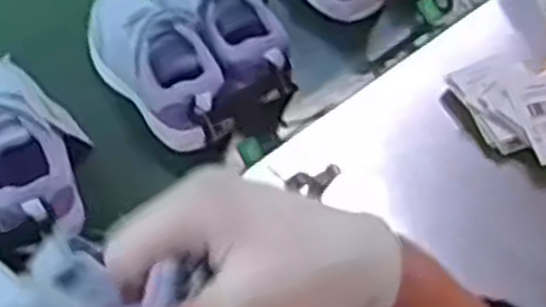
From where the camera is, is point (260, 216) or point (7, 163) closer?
point (260, 216)

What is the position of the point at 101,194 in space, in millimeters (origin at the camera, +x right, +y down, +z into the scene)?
(-231, 56, 1194)

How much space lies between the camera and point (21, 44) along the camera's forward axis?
1172mm

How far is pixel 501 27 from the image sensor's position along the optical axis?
0.780 m

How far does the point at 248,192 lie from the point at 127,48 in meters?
0.387

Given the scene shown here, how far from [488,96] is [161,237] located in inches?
16.93

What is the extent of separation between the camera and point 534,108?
71.4 centimetres

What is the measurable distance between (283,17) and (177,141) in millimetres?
188

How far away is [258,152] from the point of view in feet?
2.305

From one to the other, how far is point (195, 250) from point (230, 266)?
0.70 inches

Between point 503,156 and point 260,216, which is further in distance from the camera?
point 503,156

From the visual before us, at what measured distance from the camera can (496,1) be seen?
0.796 m

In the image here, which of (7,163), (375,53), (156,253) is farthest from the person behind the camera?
(375,53)

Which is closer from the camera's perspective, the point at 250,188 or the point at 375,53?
the point at 250,188

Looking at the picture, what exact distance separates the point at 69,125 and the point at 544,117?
0.382m

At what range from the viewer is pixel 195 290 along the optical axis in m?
0.364

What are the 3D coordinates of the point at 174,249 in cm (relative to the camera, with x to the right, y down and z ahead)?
(-4.1, 4.0, 36.7)

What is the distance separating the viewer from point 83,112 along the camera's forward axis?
3.943ft

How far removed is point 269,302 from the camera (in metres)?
0.352

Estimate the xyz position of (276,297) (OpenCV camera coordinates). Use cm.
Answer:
(0.2, 5.8, 35.4)

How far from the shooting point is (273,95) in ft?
2.390

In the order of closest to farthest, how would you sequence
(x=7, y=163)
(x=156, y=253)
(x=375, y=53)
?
(x=156, y=253) → (x=7, y=163) → (x=375, y=53)

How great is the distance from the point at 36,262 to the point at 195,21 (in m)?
0.374
